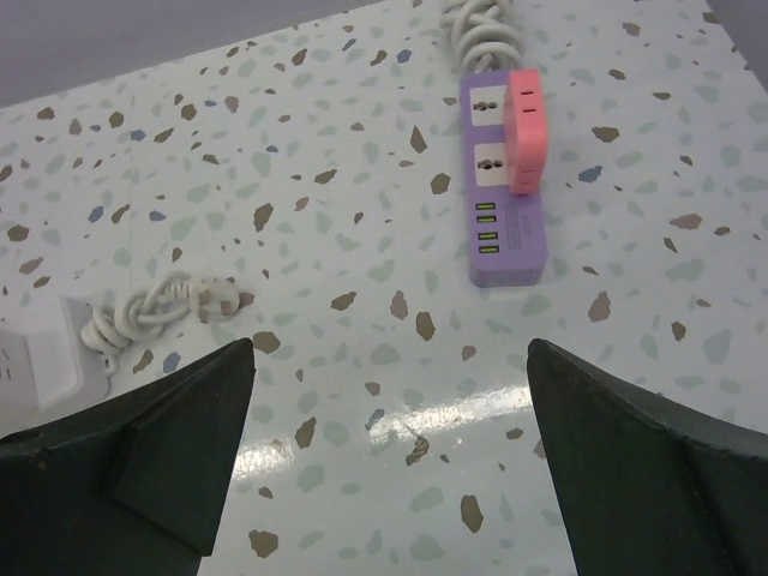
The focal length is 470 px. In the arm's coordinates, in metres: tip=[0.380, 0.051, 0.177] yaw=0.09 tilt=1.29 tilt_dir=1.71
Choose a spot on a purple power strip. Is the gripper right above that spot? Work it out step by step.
Purple power strip: at (504, 204)
Going straight down, the gripper lands at: (430, 425)
Gap right in the picture ≈ 0.055 m
Gap up in the picture ≈ 0.135 m
Picture right, in the arm's axes = (cos(yaw), sin(yaw)) = (cos(0.09), sin(0.09)) = (0.996, 0.090)
Picture up, in the arm's axes = (-sin(yaw), cos(yaw)) = (-0.090, 0.996)
Move = gap right · picture right + gap up · picture up = 0.055 · (0.996, 0.090) + 0.135 · (-0.090, 0.996) = (0.043, 0.139) m
New position = tip + move = (0.380, 0.051) + (0.043, 0.139) = (0.423, 0.190) m
Distance to move = √(0.043² + 0.139²) = 0.145 m
Lined up (within 0.02 m)? 0.145 ≥ 0.02, so no
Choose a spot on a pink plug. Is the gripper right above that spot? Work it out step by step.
Pink plug: at (525, 114)
Going straight down, the gripper lands at: (430, 425)
Gap right in the picture ≈ 0.065 m
Gap up in the picture ≈ 0.155 m
Picture right, in the arm's axes = (cos(yaw), sin(yaw)) = (cos(0.09), sin(0.09)) = (0.996, 0.090)
Picture up, in the arm's axes = (-sin(yaw), cos(yaw)) = (-0.090, 0.996)
Move = gap right · picture right + gap up · picture up = 0.065 · (0.996, 0.090) + 0.155 · (-0.090, 0.996) = (0.051, 0.160) m
New position = tip + move = (0.380, 0.051) + (0.051, 0.160) = (0.431, 0.211) m
Distance to move = √(0.051² + 0.160²) = 0.168 m
Lined up (within 0.02 m)? 0.168 ≥ 0.02, so no
